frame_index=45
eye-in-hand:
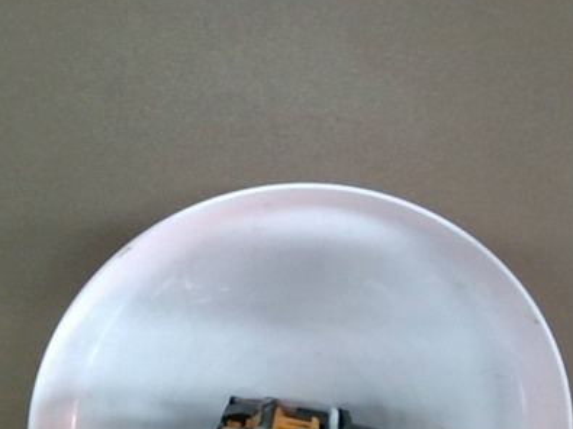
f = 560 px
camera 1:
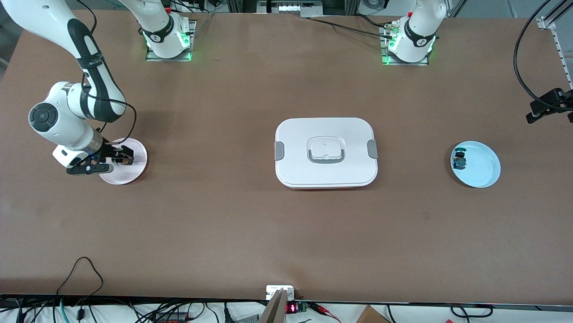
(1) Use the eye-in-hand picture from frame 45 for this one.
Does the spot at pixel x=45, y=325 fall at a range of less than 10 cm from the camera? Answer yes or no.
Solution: No
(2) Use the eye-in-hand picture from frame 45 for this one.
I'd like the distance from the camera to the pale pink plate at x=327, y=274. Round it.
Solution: 20 cm
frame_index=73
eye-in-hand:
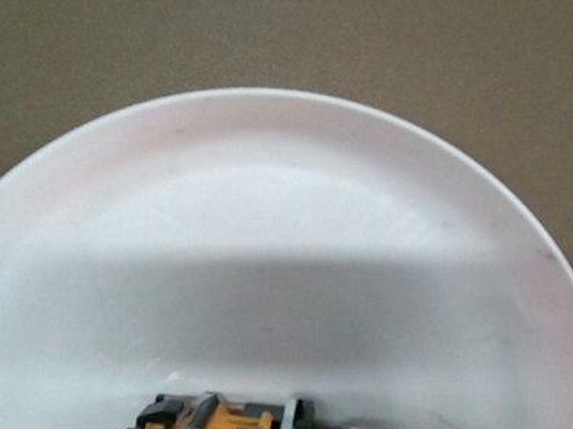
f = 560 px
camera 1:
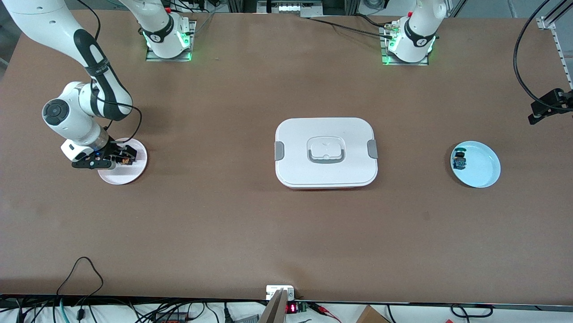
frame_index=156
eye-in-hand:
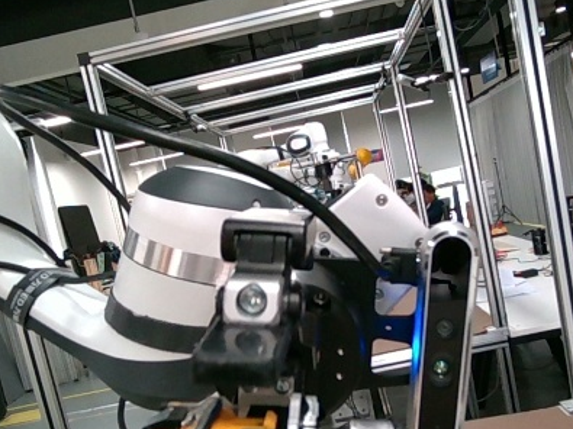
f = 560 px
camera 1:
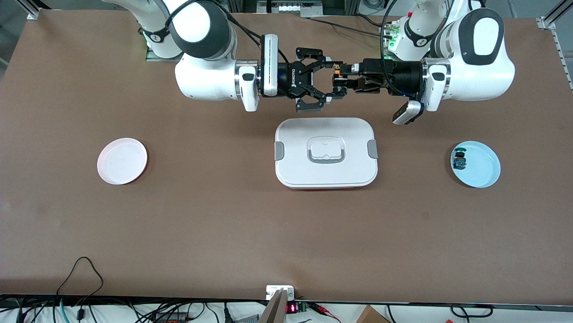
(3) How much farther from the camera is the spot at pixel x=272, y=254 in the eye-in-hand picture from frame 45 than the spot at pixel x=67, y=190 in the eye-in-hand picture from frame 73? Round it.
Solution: 5 cm
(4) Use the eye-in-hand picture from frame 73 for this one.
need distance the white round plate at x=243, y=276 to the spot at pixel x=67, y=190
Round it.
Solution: 5 cm
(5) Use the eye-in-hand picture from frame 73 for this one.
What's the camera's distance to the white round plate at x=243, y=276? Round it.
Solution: 15 cm
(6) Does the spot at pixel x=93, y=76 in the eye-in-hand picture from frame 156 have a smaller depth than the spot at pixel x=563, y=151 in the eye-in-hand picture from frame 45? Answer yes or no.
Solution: No
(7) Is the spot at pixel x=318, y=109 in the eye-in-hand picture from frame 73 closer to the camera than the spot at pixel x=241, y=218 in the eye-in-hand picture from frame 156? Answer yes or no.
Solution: Yes
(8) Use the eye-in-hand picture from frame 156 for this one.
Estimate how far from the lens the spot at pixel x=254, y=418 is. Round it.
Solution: 14 cm
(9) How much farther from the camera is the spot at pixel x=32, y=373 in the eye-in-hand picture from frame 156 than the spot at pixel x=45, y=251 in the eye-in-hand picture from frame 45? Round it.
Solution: 105 cm
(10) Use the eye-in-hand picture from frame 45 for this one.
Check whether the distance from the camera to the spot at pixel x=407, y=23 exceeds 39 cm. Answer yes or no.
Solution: No
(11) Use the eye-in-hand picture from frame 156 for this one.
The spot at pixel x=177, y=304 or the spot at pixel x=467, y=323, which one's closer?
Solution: The spot at pixel x=467, y=323
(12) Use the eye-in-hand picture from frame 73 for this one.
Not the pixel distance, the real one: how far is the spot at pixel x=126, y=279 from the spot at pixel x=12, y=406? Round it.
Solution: 5 cm
